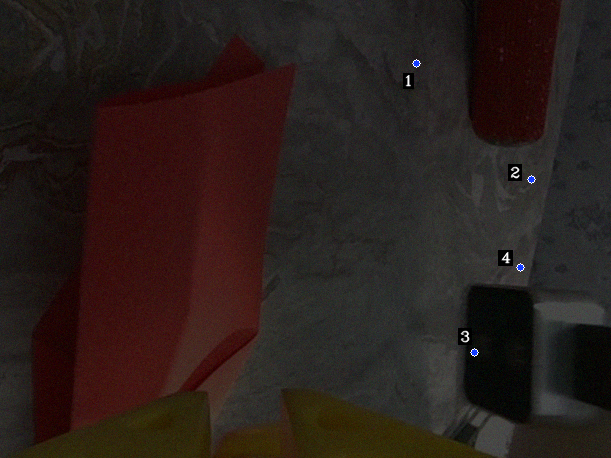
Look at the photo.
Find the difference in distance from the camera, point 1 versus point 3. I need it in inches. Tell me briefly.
From the viewpoint, point 1 is farther than point 3 by approximately 2.6 in.

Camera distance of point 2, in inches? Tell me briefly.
In this image, the depth of point 2 is roughly 21.6 in.

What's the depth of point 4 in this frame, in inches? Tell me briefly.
Looking through the camera, point 4 is about 23.5 in away.

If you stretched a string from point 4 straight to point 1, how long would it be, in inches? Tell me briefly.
Measured in 3D, the distance from point 4 to point 1 is 14.1 in.

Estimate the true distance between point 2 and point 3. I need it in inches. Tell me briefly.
The vector from point 2 to point 3 has a length of 14.2 in.

